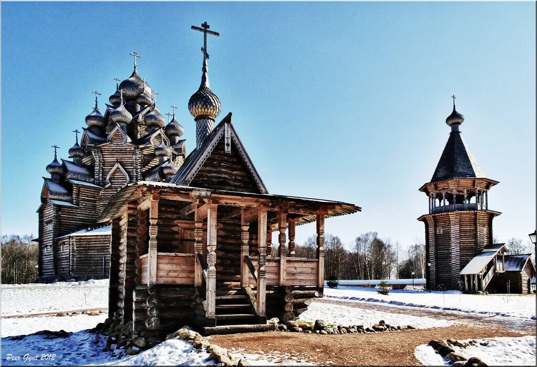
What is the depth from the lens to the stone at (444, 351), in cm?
885.2
